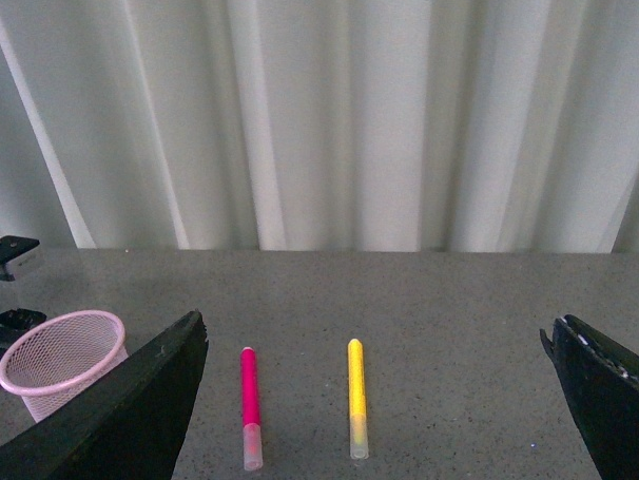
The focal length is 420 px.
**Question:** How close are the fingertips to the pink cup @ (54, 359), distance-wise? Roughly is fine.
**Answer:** Approximately 38 cm.

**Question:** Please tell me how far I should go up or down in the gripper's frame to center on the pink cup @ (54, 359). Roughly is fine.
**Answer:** 21 cm down.

